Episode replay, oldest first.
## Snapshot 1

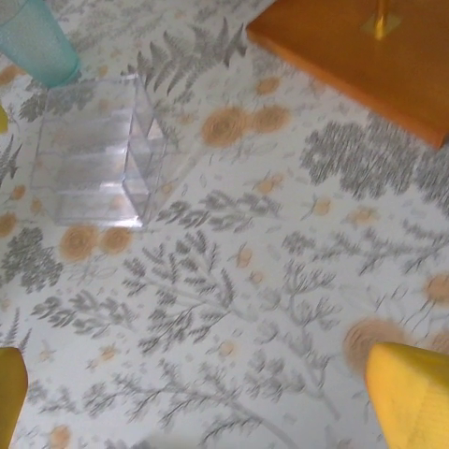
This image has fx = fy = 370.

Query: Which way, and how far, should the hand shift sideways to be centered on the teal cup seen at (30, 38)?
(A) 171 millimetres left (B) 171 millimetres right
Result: A
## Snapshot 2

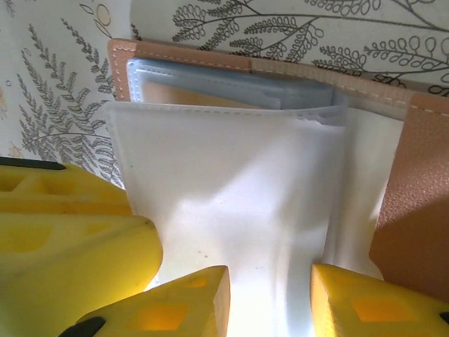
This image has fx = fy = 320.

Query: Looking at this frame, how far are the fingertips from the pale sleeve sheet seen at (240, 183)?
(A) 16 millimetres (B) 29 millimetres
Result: B
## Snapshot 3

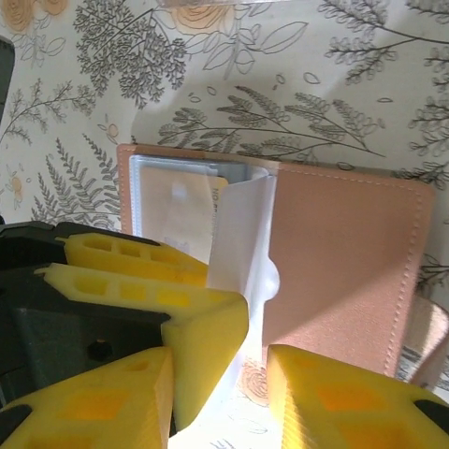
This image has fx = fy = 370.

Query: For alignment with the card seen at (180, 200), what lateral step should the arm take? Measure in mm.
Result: 17 millimetres left
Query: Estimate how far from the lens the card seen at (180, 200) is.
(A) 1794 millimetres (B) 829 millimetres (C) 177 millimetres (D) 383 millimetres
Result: C
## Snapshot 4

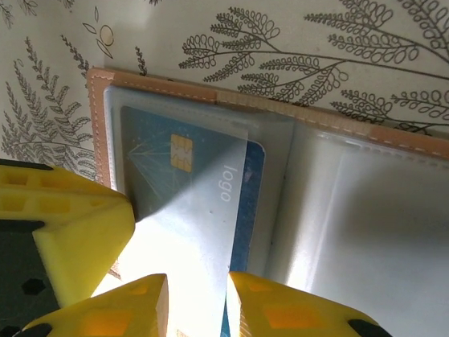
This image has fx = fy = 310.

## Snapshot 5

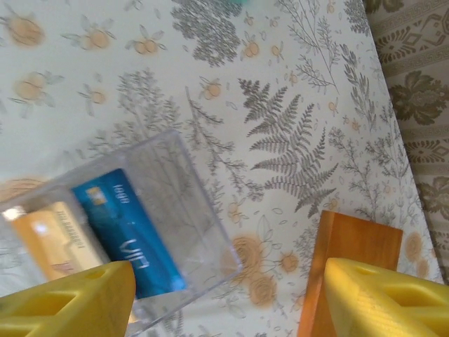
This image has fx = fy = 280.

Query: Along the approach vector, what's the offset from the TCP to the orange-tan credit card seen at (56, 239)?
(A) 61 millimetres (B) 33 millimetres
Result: A
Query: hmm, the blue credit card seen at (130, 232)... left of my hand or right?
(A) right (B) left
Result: B
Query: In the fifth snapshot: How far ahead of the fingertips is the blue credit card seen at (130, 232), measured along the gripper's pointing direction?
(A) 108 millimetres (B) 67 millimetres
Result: B
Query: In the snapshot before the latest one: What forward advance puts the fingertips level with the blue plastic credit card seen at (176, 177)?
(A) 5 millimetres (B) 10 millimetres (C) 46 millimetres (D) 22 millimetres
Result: D
